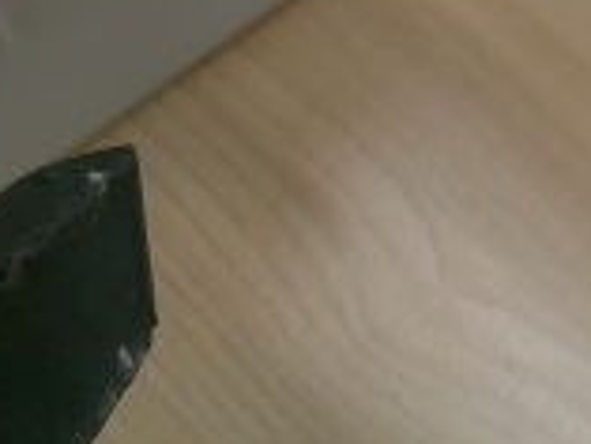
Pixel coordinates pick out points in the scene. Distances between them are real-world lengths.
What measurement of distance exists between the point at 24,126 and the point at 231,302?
2.81 inches

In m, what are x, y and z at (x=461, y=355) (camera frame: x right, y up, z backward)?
(0.046, -0.036, -0.223)

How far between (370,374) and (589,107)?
109mm

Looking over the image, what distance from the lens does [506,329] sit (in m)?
0.225

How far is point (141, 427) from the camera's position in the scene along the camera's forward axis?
0.727 ft

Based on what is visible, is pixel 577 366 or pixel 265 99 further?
pixel 265 99

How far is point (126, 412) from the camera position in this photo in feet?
0.731

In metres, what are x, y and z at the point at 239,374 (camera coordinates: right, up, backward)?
(-0.013, -0.039, -0.225)

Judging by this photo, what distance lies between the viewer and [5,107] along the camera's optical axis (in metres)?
0.215

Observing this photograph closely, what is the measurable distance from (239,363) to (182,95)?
0.084 metres

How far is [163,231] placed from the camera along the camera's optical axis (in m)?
0.240

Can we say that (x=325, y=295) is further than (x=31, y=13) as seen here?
Yes

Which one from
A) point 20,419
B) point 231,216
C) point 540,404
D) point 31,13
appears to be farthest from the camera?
point 231,216

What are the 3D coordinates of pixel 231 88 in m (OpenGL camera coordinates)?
(-0.019, 0.041, -0.256)

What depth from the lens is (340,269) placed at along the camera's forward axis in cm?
23.4

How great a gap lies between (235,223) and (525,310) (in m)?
0.086

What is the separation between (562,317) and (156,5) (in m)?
0.140

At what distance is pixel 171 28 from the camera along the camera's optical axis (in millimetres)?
234

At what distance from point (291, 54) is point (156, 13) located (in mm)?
51

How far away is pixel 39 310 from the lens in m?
0.075

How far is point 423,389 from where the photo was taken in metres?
0.221

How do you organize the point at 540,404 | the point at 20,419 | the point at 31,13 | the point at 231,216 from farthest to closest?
the point at 231,216
the point at 540,404
the point at 31,13
the point at 20,419

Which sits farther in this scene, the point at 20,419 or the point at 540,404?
the point at 540,404
